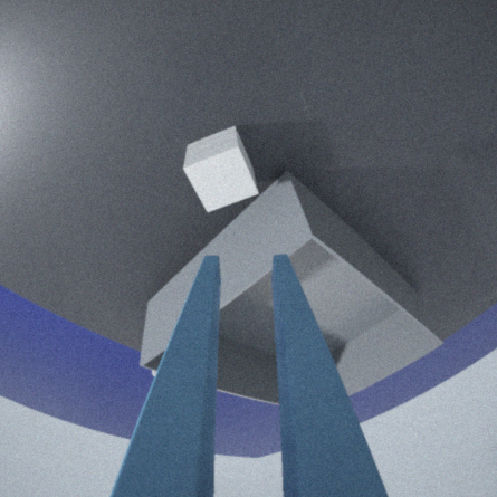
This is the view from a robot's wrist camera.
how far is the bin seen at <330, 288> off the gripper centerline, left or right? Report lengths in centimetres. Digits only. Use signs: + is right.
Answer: +9.0
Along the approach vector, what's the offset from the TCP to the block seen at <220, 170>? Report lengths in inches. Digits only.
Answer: 2.9
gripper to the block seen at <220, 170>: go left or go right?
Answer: left
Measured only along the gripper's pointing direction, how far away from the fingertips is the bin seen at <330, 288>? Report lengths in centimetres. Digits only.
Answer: 11.4
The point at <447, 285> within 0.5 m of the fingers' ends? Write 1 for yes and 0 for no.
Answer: 1
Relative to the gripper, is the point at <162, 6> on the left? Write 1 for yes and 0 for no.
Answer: 1
